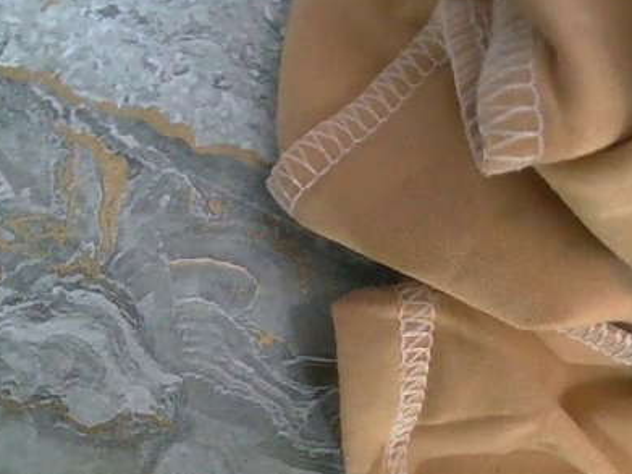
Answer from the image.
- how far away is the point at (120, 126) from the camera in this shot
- The camera is 11.4 cm from the point at (120, 126).
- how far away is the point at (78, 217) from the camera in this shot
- The camera is 10.9 cm from the point at (78, 217).
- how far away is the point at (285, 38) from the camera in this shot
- The camera is 12.7 cm from the point at (285, 38).
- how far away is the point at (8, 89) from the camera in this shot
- The camera is 10.8 cm from the point at (8, 89).
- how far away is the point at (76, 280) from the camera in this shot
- The camera is 10.7 cm from the point at (76, 280).
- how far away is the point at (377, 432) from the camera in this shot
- The camera is 11.0 cm from the point at (377, 432).
